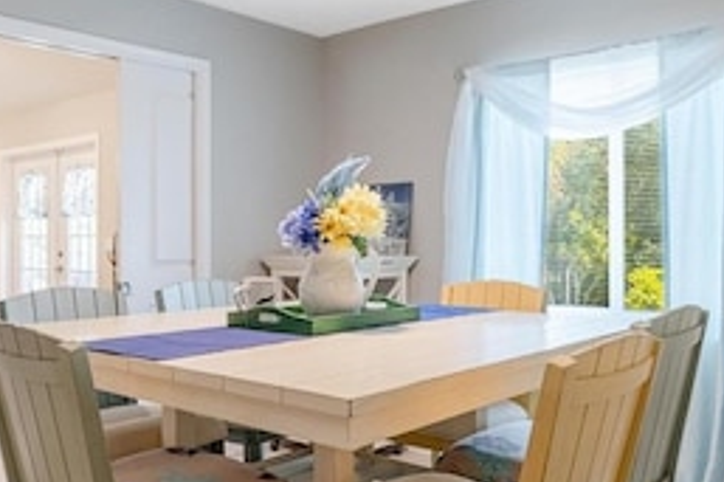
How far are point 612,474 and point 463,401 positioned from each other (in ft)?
0.98

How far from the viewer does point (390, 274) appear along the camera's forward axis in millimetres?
4172

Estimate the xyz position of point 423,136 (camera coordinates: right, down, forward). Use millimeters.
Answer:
(343, -582, 4255)

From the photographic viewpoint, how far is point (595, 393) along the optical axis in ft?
3.93

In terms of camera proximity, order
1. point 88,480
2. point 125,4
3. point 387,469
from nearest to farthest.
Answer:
point 88,480, point 387,469, point 125,4

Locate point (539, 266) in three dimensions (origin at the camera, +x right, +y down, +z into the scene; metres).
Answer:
(0.88, 0.13, 3.77)

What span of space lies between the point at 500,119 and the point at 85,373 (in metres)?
3.03

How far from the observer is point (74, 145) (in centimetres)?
669

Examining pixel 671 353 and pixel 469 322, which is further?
pixel 469 322

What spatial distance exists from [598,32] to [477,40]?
0.67m

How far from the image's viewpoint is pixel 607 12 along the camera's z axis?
11.7ft

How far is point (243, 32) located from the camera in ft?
14.1

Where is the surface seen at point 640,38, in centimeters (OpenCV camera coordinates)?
(125, -91, 344)

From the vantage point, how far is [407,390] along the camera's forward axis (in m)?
1.30

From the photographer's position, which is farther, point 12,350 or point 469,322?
point 469,322

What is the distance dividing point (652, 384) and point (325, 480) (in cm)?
68

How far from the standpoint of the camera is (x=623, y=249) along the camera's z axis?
3.58 m

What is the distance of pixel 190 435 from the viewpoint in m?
2.15

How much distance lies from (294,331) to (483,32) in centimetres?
254

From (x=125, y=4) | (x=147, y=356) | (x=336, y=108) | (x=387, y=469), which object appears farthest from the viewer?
(x=336, y=108)

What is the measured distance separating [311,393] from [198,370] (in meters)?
0.32

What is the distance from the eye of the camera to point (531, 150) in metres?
3.82
